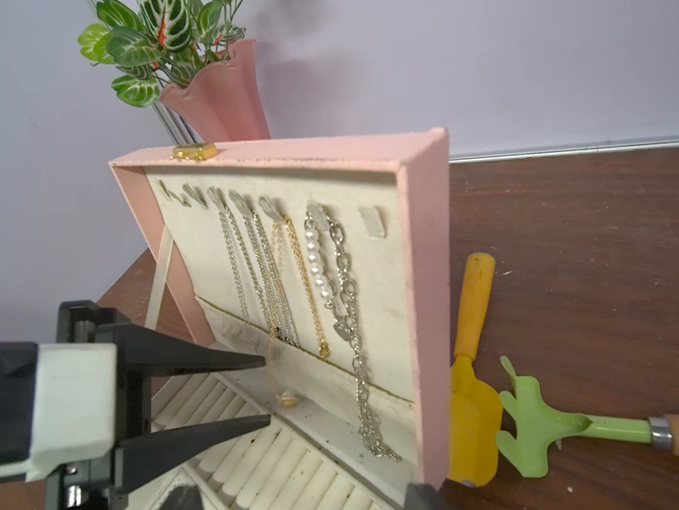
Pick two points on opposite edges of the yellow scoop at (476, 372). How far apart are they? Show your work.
Physical span ≈ 19.4 cm
Endpoints: (474, 485), (480, 253)
Span in pixels = √((480 - 474)² + (485 - 253)²) = 232 px
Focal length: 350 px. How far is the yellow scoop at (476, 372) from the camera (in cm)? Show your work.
Depth = focal length · physical span / span in pixels = 350 · 19.4 / 232 = 29.3 cm
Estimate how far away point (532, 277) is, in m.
0.340
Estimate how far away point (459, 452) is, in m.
0.254
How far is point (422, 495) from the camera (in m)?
0.086
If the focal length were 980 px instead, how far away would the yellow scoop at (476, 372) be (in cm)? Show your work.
Depth = focal length · physical span / span in pixels = 980 · 19.4 / 232 = 81.9 cm
